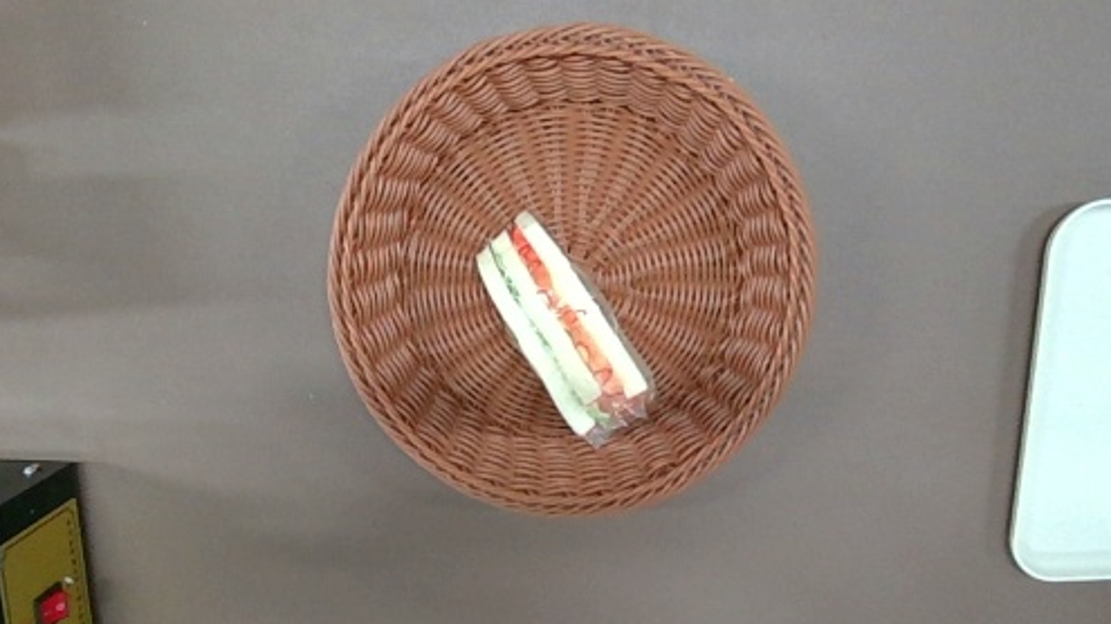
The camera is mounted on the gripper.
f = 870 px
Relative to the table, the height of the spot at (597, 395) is 124 mm.
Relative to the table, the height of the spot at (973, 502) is 0 mm.
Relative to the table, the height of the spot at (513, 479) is 44 mm.
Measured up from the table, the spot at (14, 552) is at 93 mm.
